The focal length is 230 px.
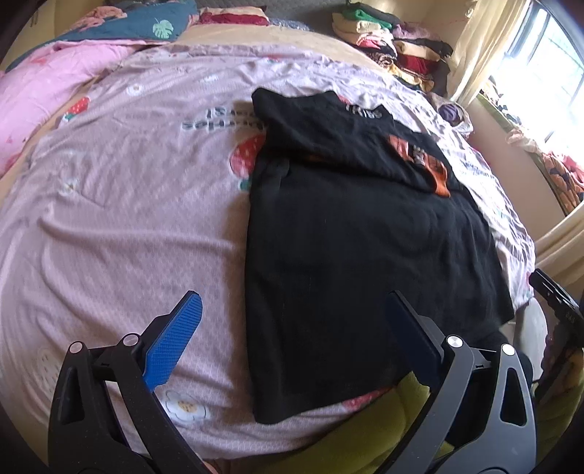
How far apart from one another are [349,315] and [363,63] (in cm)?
115.6

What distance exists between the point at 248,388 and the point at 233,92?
411mm

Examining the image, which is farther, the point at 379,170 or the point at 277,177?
the point at 379,170

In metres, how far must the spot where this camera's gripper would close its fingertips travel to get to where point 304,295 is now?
0.046

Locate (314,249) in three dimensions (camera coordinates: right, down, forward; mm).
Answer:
(19, 15, 191)

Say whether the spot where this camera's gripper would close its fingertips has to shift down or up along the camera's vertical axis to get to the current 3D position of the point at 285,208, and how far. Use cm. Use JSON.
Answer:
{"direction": "up", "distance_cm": 5.6}

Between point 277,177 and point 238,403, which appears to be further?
point 277,177

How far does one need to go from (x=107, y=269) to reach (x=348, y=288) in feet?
0.685

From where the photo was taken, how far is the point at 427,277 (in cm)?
21.5

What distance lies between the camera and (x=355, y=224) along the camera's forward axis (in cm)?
21.5

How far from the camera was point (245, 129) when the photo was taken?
10.99 inches

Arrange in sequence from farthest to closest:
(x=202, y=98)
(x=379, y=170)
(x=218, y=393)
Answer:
(x=202, y=98) > (x=379, y=170) > (x=218, y=393)

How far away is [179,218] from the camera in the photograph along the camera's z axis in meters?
0.185

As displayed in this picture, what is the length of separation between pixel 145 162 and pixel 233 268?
6.64 inches

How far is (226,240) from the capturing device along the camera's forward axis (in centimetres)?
18.4

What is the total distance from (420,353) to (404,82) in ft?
6.501

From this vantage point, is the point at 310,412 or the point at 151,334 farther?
the point at 310,412

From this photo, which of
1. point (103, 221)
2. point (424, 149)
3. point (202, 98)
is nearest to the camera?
point (103, 221)

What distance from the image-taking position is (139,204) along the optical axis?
18.3 cm

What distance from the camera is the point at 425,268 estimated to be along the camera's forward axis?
21.9 centimetres

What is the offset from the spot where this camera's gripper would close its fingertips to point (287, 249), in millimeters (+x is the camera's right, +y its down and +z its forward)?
(-3, -21, 54)

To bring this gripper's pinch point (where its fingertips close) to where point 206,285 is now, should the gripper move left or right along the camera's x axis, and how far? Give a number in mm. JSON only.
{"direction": "left", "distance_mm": 65}

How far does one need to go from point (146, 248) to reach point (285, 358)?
14.1cm

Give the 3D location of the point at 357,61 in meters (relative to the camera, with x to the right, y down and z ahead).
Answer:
(0.315, -0.819, 0.816)

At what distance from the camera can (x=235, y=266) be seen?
0.175 meters

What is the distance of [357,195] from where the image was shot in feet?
0.796

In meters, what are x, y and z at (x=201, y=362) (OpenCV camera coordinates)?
(-0.066, 0.095, 0.135)
